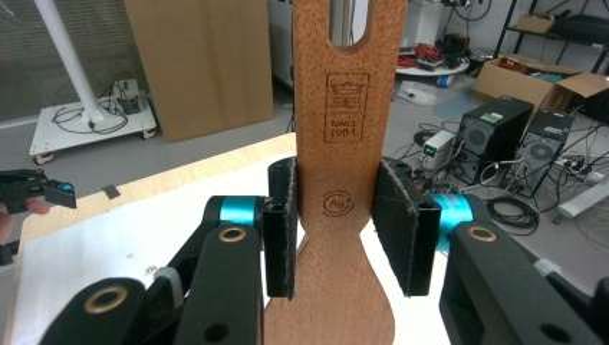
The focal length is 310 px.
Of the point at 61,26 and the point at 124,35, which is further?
the point at 124,35

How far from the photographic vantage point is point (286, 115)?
2.320 m

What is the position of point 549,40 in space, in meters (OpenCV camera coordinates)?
(1.988, -1.062, 2.513)

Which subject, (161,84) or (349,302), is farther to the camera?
(161,84)

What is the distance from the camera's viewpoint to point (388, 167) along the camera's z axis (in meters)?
0.090

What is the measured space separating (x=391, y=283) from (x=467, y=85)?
281.1 centimetres

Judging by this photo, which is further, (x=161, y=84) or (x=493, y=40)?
(x=493, y=40)

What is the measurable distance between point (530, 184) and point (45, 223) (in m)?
1.823

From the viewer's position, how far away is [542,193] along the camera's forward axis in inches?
62.23

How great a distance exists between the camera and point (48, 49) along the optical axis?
2113 millimetres

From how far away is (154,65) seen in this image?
1.765 metres

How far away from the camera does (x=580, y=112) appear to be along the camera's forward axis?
225.3 cm

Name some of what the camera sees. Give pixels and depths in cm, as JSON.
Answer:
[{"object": "spatula", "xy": [339, 178], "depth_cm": 9.3}]

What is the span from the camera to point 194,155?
1.896m

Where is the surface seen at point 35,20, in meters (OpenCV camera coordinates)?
(-1.737, -0.975, 2.006)

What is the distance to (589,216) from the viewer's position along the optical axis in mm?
1449

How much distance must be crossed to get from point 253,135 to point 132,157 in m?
0.744

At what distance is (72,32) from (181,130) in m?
0.993
